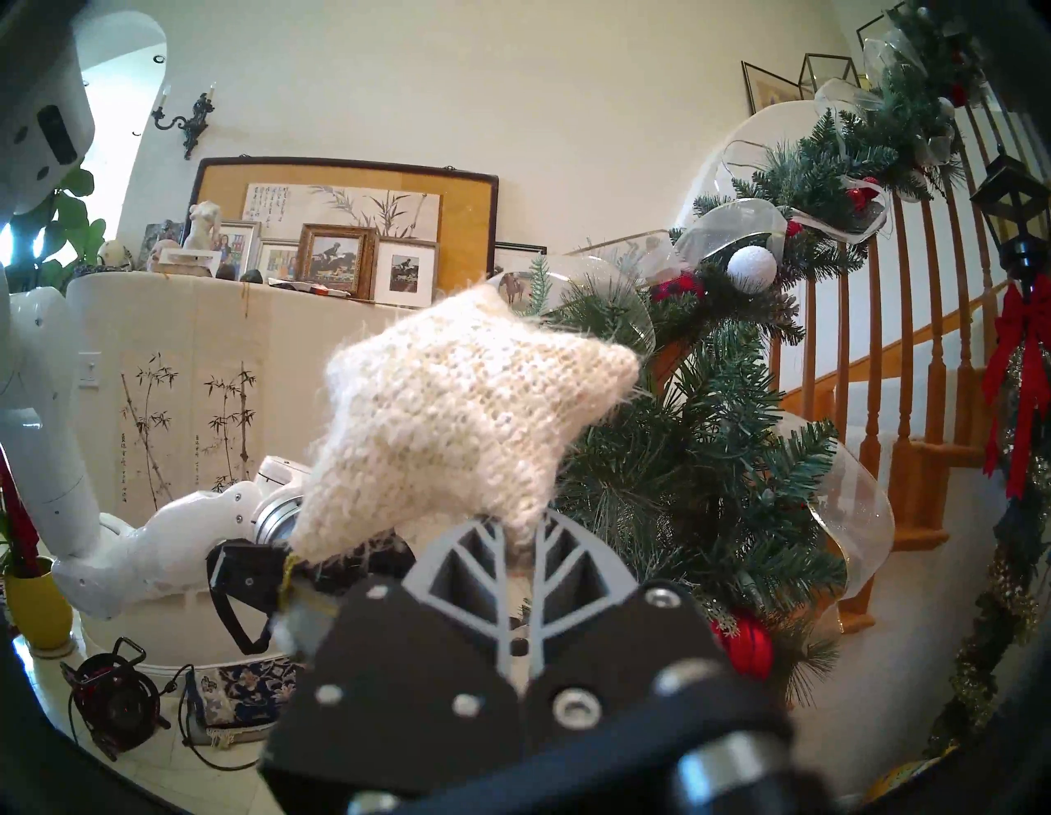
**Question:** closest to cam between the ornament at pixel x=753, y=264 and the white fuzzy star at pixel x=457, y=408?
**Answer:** The white fuzzy star.

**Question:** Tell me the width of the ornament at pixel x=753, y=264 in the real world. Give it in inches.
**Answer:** 3 in.

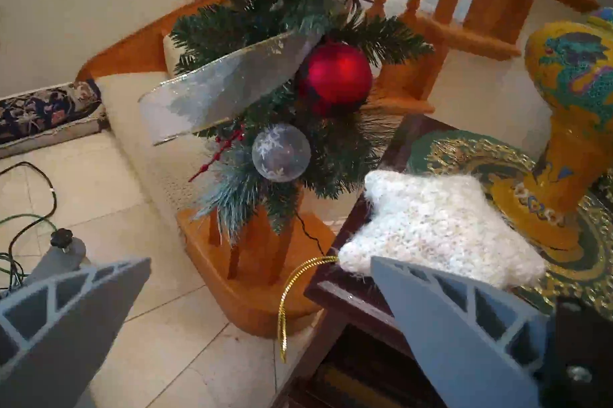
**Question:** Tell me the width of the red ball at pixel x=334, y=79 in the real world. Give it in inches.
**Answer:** 3 in.

